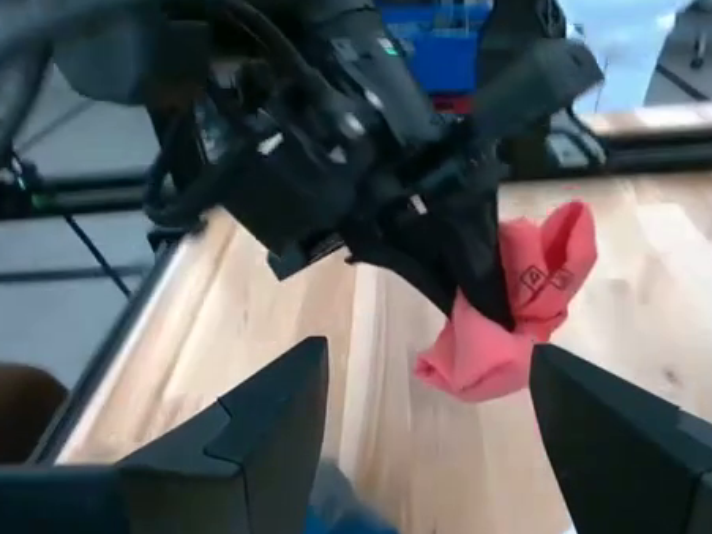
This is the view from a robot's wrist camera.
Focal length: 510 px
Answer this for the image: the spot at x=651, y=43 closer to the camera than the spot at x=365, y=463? no
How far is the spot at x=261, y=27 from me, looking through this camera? 7 in
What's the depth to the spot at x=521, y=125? 7 in
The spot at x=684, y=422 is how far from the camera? 3 in
